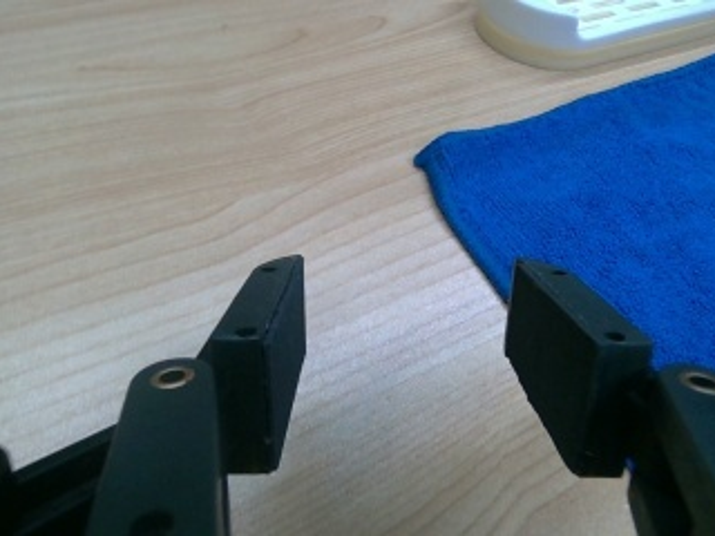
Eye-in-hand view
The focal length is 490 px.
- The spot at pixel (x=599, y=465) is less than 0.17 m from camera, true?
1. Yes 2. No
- 1
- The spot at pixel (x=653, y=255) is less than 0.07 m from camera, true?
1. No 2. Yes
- 1
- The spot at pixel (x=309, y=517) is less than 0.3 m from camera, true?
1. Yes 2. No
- 1
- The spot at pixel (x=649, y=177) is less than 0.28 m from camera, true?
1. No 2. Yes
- 2
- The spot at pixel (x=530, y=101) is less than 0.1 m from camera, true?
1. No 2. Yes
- 1
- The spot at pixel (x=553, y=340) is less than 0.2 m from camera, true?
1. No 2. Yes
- 2
